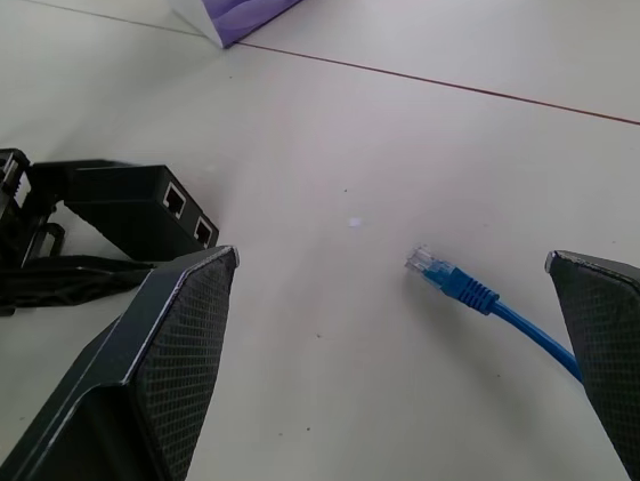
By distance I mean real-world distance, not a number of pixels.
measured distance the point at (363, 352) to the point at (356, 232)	5.6 cm
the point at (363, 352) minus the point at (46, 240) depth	-6.0 cm
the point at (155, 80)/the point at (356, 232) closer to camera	The point at (356, 232)
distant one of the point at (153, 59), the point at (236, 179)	The point at (153, 59)
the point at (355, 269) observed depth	19.3 cm
